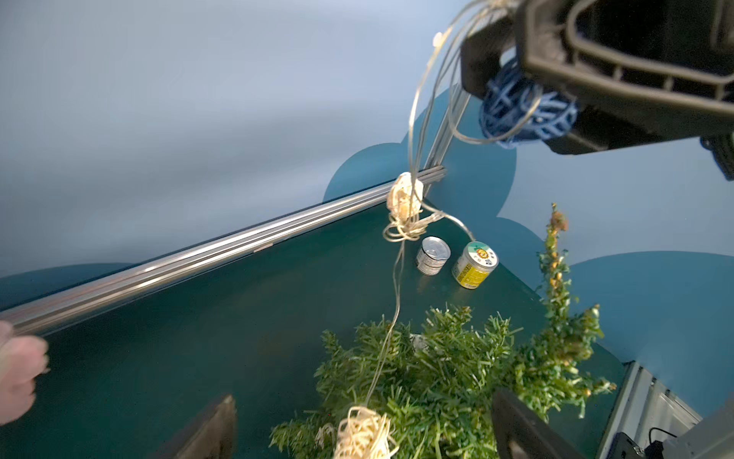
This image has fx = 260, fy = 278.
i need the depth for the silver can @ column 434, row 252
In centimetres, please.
Maybe 64.0 cm.
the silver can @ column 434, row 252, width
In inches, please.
My estimate is 2.7 in.
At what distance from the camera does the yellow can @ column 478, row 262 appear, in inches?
I'd say 24.2 in.
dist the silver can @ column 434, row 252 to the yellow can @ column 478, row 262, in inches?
4.0 in or so.
